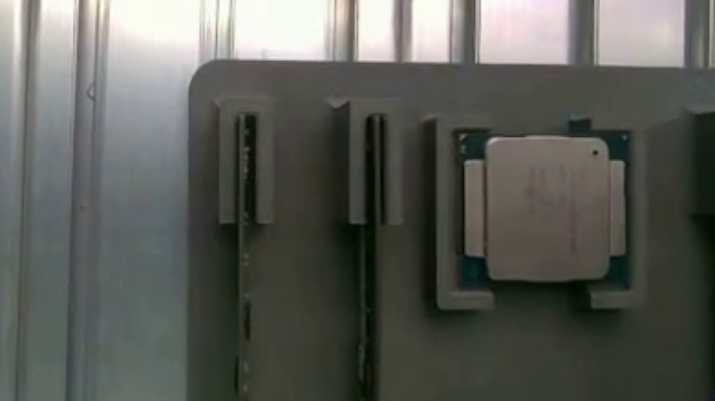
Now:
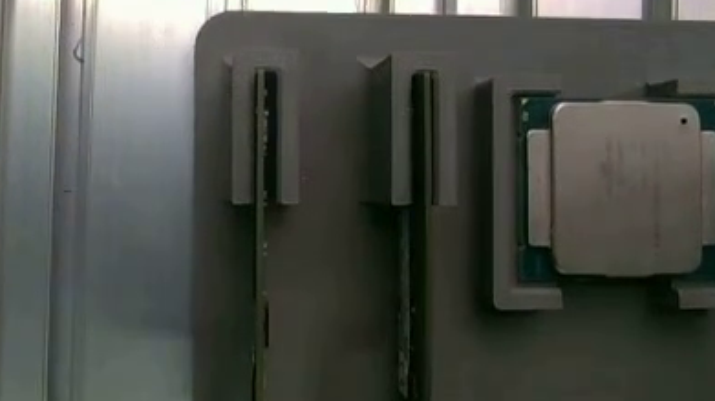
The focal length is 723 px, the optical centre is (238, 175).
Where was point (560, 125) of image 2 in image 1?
[492, 156]
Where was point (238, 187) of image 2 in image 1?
[224, 210]
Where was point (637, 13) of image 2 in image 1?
[563, 57]
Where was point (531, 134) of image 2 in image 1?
[467, 164]
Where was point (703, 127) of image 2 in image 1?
[611, 157]
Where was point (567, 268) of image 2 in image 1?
[498, 275]
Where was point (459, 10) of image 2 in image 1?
[413, 51]
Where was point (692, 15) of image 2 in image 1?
[609, 60]
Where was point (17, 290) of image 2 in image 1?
[39, 291]
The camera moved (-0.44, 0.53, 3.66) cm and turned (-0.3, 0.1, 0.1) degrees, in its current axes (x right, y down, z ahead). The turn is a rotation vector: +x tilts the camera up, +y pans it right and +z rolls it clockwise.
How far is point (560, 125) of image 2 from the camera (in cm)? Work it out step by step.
Same point in image 1: (492, 156)
Lens distortion: small
Corrected for the turn = (492, 156) rotated by (0.3, -0.1, -0.1) degrees = (491, 152)
Disparity in x = 491 - 560 = -69 px
Pixels from centre = 491 - 238 = 253 px
Depth = (focal length * move right - pixels from centre * move ahead) / disparity = (723 * (-0.44) - 253 * 3.66) / (-69) = (-318.12 - 925.98) / (-69) = -1244.1 / (-69) = 18.0 cm
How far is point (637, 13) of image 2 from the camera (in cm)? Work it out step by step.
Same point in image 1: (563, 57)
Lens distortion: small
Corrected for the turn = (563, 57) rotated by (0.3, -0.1, -0.1) degrees = (562, 53)
Disparity in x = 562 - 637 = -75 px
Pixels from centre = 562 - 238 = 324 px
Depth = (focal length * move right - pixels from centre * move ahead) / disparity = (723 * (-0.44) - 324 * 3.66) / (-75) = (-318.12 - 1185.84) / (-75) = -1503.96 / (-75) = 20.1 cm
